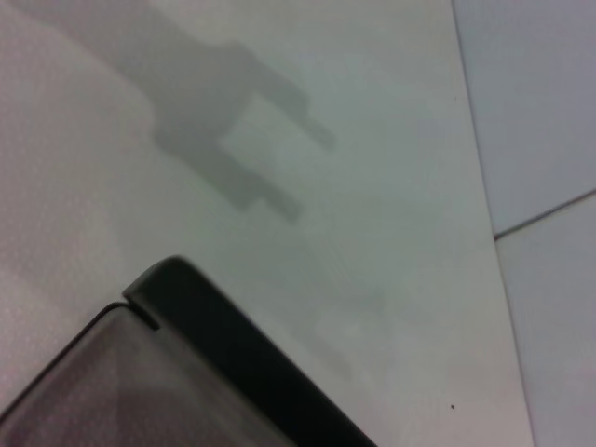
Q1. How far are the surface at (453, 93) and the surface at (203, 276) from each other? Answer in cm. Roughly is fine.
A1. approximately 29 centimetres

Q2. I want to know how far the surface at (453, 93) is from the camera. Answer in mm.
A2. approximately 456 millimetres

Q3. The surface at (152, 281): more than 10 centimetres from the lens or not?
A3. yep

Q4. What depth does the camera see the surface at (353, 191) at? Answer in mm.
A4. approximately 341 millimetres

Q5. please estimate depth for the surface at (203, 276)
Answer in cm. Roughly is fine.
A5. approximately 26 centimetres

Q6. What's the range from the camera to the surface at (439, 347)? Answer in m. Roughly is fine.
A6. approximately 0.33 metres

